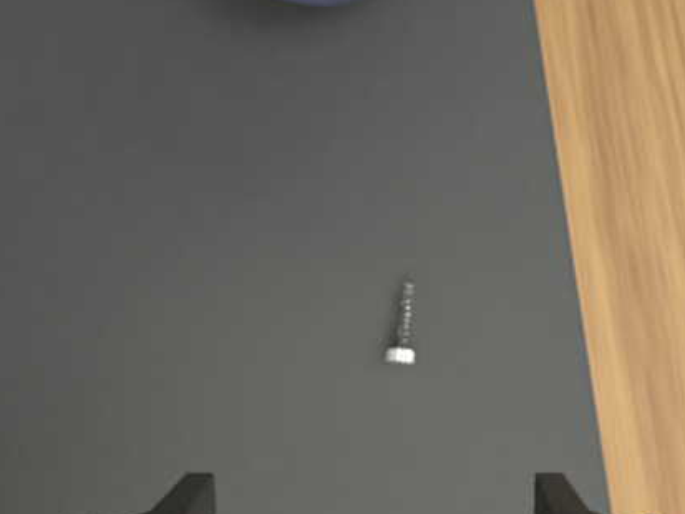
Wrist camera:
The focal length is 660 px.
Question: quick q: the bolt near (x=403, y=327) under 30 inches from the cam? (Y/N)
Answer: Y

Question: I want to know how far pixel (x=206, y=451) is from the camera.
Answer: 13.6 inches

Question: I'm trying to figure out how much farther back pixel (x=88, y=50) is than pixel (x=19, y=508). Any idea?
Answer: 2.7 inches

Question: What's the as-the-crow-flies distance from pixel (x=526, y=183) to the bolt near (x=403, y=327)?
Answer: 4.4 inches

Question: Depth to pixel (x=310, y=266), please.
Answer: 14.4 inches

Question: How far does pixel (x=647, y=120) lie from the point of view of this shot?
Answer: 14.6 inches

